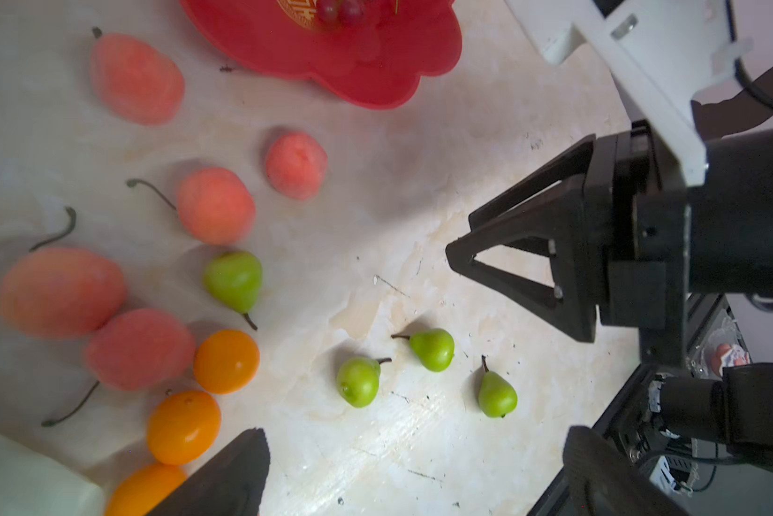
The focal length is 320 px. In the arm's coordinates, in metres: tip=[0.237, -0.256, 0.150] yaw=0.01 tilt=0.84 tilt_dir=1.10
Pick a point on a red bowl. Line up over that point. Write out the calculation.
Red bowl: pixel (369, 61)
Going straight down, the gripper lands at: (314, 397)
Gap right in the image ≈ 0.028 m
Gap up in the image ≈ 0.267 m
Image right, in the arm's axes = (cos(yaw), sin(yaw)) = (cos(0.01), sin(0.01)) = (1.000, 0.010)
Image up, in the arm's axes = (-sin(yaw), cos(yaw)) = (-0.010, 1.000)
Move = gap right * image right + gap up * image up = 0.028 * (1.000, 0.010) + 0.267 * (-0.010, 1.000) = (0.025, 0.267) m
Target = tip + move = (0.237, -0.256) + (0.025, 0.267) = (0.262, 0.011) m
Distance to move = sqrt(0.025^2 + 0.267^2) = 0.268 m
Lined up already (within 0.02 m)? 0.268 >= 0.02, so no
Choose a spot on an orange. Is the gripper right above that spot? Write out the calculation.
Orange: pixel (225, 366)
Going straight down, the gripper lands at: (314, 397)
Gap right in the image ≈ -0.055 m
Gap up in the image ≈ 0.021 m
Image right, in the arm's axes = (cos(yaw), sin(yaw)) = (cos(0.01), sin(0.01)) = (1.000, 0.010)
Image up, in the arm's axes = (-sin(yaw), cos(yaw)) = (-0.010, 1.000)
Move = gap right * image right + gap up * image up = -0.055 * (1.000, 0.010) + 0.021 * (-0.010, 1.000) = (-0.055, 0.020) m
Target = tip + move = (0.237, -0.256) + (-0.055, 0.020) = (0.182, -0.236) m
Distance to move = sqrt((-0.055)^2 + 0.020^2) = 0.059 m
Lined up (within 0.02 m)? 0.059 >= 0.02, so no
